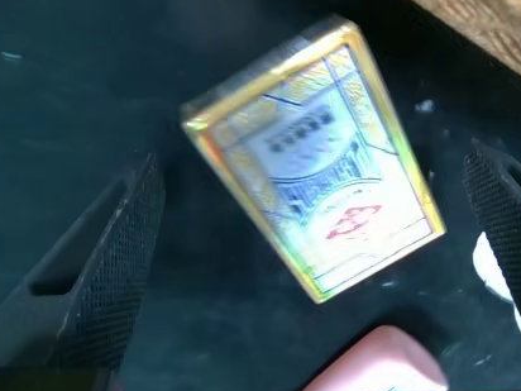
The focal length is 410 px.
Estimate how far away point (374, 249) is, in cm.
16.3
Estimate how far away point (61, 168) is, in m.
0.14
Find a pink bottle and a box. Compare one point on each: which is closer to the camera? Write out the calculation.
Pink bottle: pixel (387, 366), depth ≈ 18.9 cm
Box: pixel (295, 132), depth ≈ 13.4 cm
Comparison: 13.4 < 18.9
Answer: box
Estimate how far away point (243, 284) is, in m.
0.18
